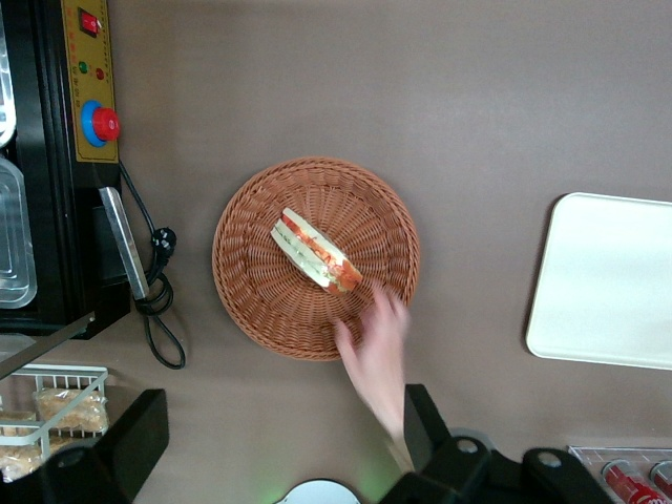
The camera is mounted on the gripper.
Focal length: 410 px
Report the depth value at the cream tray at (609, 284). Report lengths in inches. 25
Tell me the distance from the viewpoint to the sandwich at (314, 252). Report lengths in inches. 21
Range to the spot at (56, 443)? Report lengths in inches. 25
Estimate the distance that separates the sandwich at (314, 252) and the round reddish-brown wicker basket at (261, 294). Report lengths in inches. 6
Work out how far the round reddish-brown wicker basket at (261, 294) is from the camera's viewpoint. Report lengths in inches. 25
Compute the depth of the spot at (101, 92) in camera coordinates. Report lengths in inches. 21
